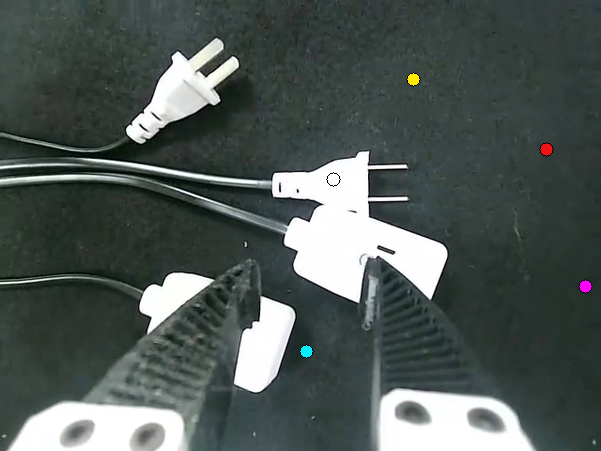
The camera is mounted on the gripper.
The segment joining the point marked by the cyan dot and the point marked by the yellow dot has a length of 4.6 inches.
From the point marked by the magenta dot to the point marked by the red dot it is 2.1 inches.
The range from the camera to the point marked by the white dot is 6.5 inches.
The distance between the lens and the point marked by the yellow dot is 6.9 inches.
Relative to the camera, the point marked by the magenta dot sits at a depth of 6.3 inches.
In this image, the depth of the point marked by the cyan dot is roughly 6.5 inches.
